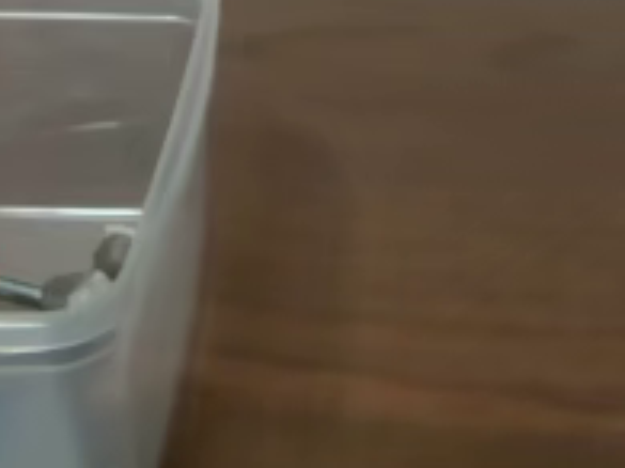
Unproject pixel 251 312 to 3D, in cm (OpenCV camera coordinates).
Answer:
(-2.0, 2.7, 37.4)

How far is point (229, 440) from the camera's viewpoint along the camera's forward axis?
0.326 m

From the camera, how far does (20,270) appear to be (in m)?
0.391

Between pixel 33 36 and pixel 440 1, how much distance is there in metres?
0.285

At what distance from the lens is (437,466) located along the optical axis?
315 millimetres

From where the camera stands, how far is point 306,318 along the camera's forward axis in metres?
0.370

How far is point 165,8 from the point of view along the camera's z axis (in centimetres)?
35.7

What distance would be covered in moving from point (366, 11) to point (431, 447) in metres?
0.312

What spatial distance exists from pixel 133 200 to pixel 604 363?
18.8 centimetres

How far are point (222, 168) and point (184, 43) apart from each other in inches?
3.61

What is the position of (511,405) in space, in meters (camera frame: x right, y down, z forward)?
(0.064, 0.055, 0.335)

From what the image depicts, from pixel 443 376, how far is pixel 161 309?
10.8cm

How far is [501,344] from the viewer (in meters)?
0.357

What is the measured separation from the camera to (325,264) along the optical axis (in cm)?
39.5

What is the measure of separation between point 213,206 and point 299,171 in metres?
0.043

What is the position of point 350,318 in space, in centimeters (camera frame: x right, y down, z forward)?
(1.4, 2.9, 36.9)

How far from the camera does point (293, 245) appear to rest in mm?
404

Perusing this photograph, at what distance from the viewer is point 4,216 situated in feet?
1.362
